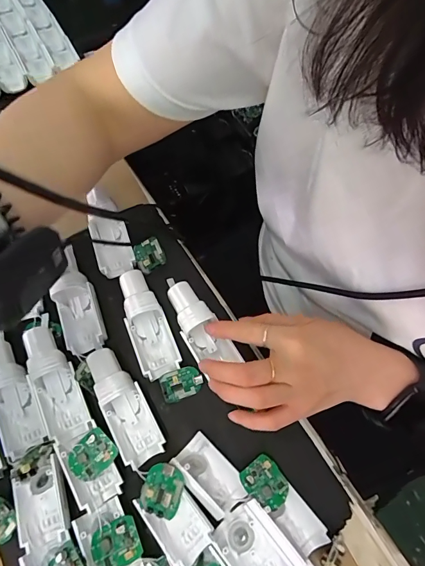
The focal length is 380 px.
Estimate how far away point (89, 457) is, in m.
0.284
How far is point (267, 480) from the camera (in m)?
0.279
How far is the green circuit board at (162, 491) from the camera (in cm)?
27.3
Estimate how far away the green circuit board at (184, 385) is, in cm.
32.0
